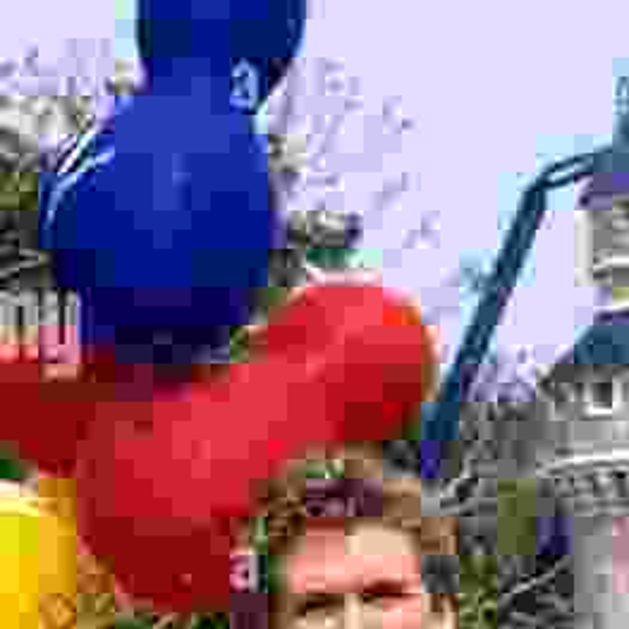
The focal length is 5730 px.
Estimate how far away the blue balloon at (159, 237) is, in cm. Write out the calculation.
Edges: (159, 77), (159, 367)
True span ≈ 29.9 cm
Apparent span = 367 - 77 = 290 px
Depth = focal length * true span / apparent span = 5730 * 29.9 / 290 = 590.8 cm
